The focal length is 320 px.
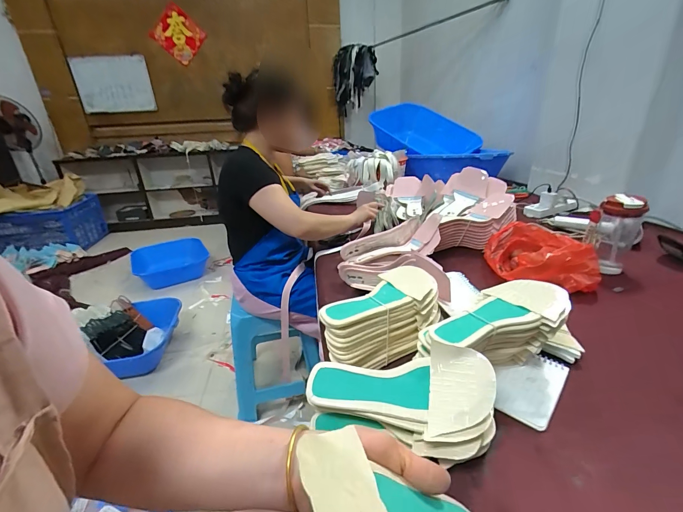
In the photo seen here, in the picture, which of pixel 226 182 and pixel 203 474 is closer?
pixel 203 474

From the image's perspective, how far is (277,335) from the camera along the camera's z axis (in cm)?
149.2

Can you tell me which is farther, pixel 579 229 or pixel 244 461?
pixel 579 229

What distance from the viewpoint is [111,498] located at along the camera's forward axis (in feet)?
0.859

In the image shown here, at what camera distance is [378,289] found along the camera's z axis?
1.919ft

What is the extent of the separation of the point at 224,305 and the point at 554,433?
1905 mm

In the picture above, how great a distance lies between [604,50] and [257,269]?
1351 mm

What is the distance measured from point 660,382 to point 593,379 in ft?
0.295

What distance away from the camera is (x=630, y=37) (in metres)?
0.984

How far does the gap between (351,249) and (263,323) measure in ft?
1.543

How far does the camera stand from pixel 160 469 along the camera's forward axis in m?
0.244

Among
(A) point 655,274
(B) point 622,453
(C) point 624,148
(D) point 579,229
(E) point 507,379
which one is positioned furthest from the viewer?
(C) point 624,148

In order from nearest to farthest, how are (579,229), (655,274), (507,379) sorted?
(507,379)
(655,274)
(579,229)

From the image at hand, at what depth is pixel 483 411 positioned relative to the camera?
368 millimetres

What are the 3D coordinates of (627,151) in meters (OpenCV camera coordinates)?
(1.006, -0.368, 1.131)

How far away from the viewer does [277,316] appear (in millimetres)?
1061

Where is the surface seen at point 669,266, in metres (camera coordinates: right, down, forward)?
(0.826, 0.026, 0.809)

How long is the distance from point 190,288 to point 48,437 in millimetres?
2201

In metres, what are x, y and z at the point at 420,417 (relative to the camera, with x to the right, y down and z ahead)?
(0.094, 0.191, 0.380)

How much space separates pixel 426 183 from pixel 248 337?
850 millimetres

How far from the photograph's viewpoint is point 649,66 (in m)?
1.005

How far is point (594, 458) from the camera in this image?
386 millimetres
